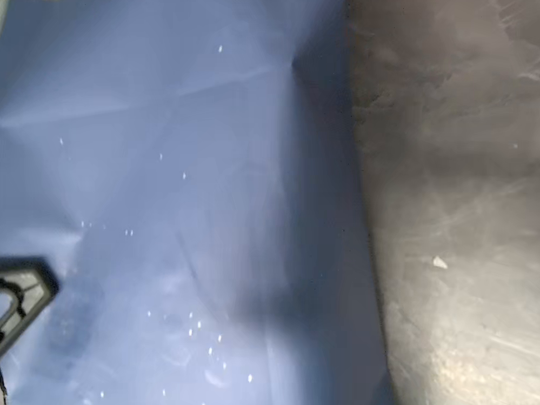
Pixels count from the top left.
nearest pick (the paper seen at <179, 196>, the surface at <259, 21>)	The surface at <259, 21>.
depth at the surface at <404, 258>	16.9 cm.
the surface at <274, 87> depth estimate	10.9 cm.
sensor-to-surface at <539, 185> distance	13.7 cm.
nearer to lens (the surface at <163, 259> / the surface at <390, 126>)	The surface at <163, 259>.
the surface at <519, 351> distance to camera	14.3 cm.
